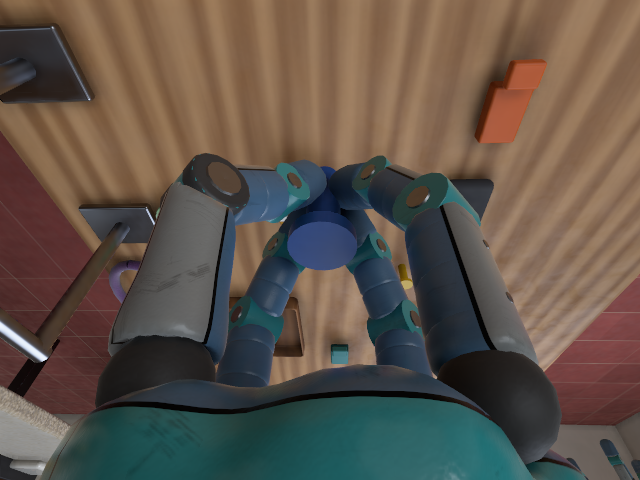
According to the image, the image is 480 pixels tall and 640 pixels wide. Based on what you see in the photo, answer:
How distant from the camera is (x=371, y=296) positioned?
11.2cm

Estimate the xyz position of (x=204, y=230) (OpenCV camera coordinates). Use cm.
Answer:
(-2.1, -0.2, 6.1)

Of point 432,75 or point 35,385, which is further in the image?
point 35,385

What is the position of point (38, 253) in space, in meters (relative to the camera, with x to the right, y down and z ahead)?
(-1.473, 0.071, 1.708)

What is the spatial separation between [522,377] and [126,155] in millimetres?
461

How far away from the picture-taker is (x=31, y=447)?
1.41m

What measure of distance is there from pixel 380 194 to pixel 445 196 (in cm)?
2.3

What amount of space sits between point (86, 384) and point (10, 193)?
2215 millimetres

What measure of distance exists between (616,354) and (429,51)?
9.480 feet

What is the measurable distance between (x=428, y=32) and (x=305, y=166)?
10.88 inches

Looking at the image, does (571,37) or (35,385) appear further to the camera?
(35,385)

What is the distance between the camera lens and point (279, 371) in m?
0.81

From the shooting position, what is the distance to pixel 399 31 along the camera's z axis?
301mm

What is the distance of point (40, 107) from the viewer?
0.36 meters

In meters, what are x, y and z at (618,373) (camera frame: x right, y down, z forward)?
(2.221, 0.993, 2.429)

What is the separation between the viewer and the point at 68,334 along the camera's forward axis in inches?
90.29

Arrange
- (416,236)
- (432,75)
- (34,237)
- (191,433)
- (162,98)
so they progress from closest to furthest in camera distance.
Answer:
(191,433), (416,236), (432,75), (162,98), (34,237)

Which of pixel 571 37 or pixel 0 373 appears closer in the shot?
pixel 571 37

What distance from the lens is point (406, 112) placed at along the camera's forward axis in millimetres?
352

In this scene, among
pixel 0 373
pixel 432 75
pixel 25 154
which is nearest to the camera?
pixel 432 75

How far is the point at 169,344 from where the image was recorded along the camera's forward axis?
0.05m

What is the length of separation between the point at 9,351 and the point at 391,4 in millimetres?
3471

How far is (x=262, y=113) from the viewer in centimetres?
35.8
